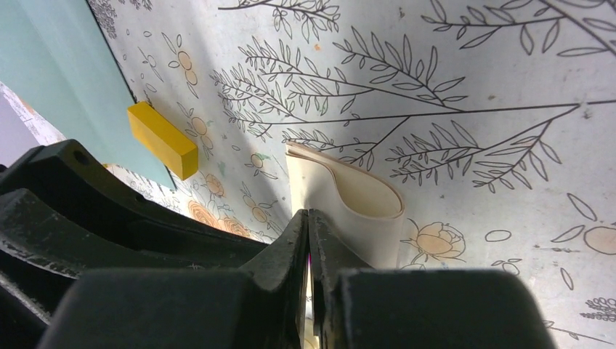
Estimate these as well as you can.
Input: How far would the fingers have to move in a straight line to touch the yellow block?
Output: Looks like 108 mm.
